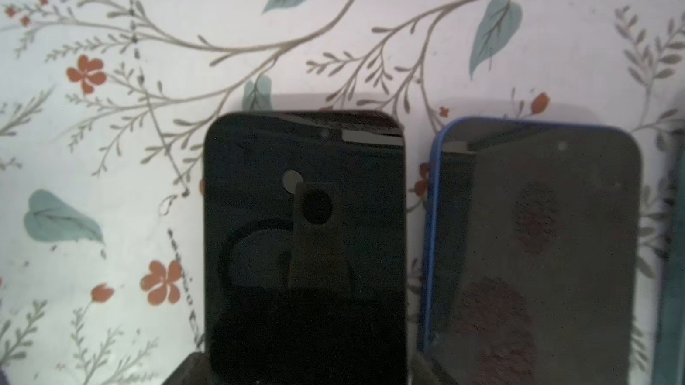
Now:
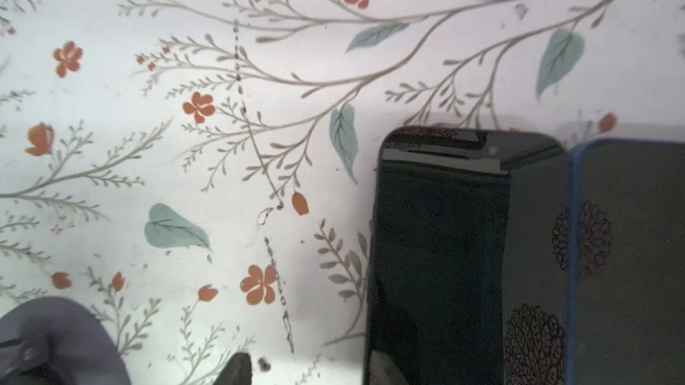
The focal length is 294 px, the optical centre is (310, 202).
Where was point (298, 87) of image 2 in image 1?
[206, 52]
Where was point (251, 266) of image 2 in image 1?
[153, 262]
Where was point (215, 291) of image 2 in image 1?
[111, 291]
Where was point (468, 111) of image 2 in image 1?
[396, 88]
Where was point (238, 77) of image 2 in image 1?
[134, 39]
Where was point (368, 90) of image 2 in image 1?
[287, 59]
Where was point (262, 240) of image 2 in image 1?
[164, 232]
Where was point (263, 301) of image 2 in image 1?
[166, 301]
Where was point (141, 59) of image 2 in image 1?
[11, 11]
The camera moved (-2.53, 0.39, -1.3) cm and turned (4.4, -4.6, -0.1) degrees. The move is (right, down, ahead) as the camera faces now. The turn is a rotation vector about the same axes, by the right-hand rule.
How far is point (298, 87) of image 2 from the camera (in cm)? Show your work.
In image 1: (206, 52)
Lens distortion: small, but non-square pixels can throw off triangulation
Depth ≈ 13.4 cm
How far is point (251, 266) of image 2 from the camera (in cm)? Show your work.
In image 1: (153, 262)
Lens distortion: small
With the camera's turn undone = (153, 262) rotated by (-4.4, 4.6, 0.1) degrees = (179, 283)
Shift in x = 179 - 251 = -72 px
Pixels from centre = 179 - 310 = -131 px
Depth = (focal length * move right - pixels from centre * move ahead) / shift = (294 * (-2.53) - (-131) * (-1.3)) / (-72) = (-743.82 - 170.3) / (-72) = -914.12 / (-72) = 12.7 cm
